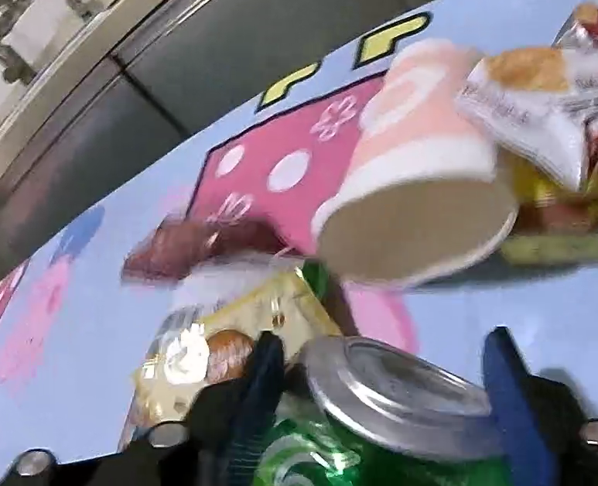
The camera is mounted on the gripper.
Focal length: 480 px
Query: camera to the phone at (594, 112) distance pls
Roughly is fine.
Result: Phone not found
